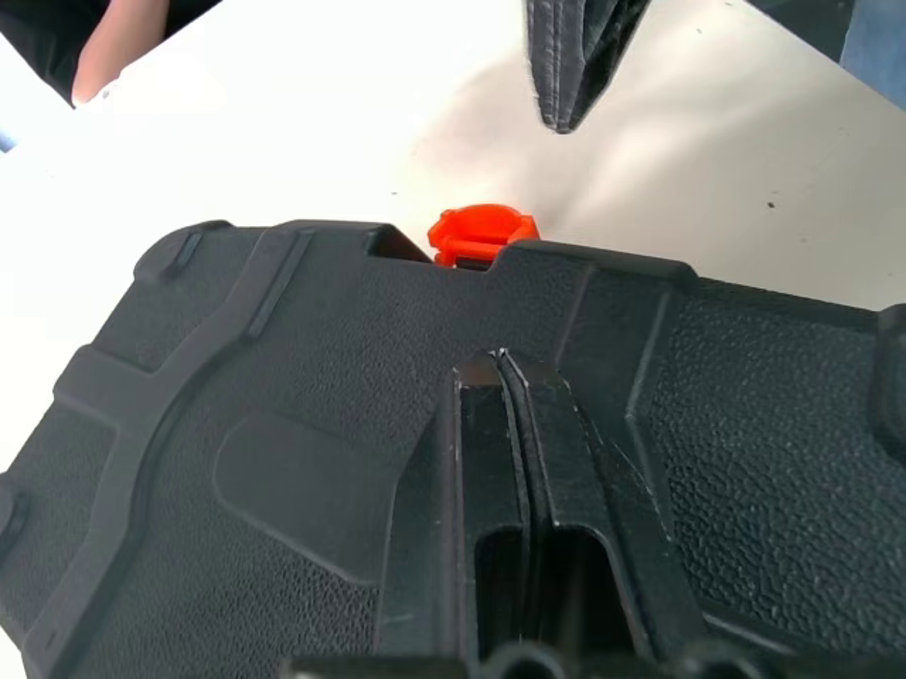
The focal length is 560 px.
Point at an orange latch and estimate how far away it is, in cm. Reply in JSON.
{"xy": [467, 234], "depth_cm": 15.2}
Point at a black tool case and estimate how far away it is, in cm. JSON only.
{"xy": [331, 453], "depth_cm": 11.7}
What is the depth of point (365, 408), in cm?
12.1
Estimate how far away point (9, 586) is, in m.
0.14
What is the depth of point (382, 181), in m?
0.24
